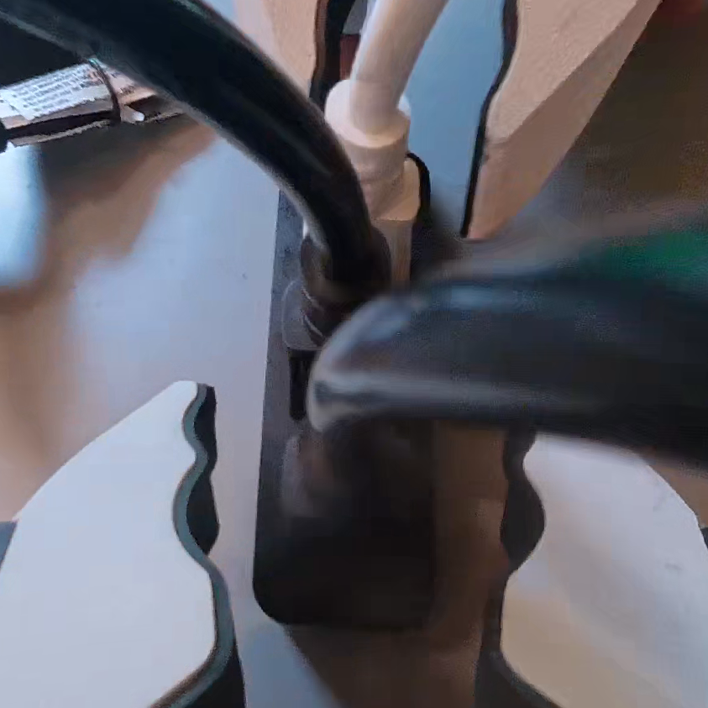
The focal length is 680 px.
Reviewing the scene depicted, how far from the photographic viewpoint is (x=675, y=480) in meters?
0.167

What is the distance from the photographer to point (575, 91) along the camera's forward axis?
12.5 centimetres

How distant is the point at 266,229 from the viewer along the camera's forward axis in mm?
201

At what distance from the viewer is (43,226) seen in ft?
0.670

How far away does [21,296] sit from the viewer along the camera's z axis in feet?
0.638

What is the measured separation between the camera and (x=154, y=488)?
0.095 m

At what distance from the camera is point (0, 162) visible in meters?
0.214

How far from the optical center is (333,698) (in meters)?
0.147

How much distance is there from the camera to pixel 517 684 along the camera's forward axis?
6.6 cm
